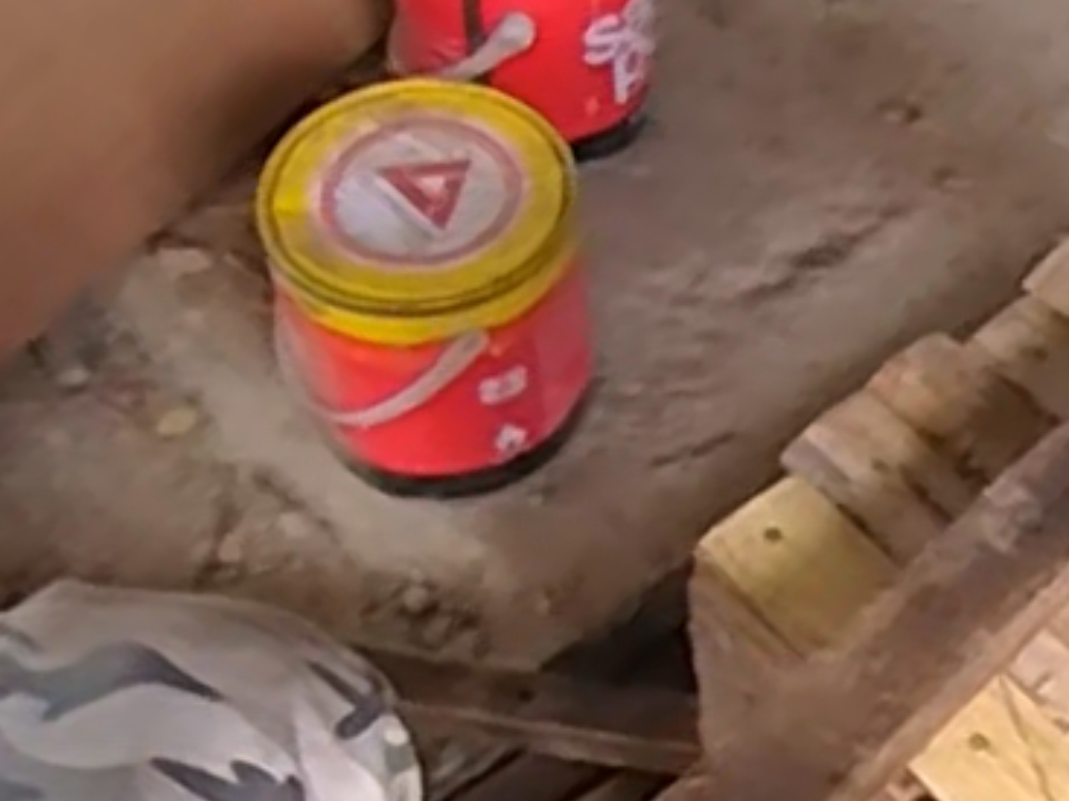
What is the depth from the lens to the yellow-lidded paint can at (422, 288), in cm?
96.3
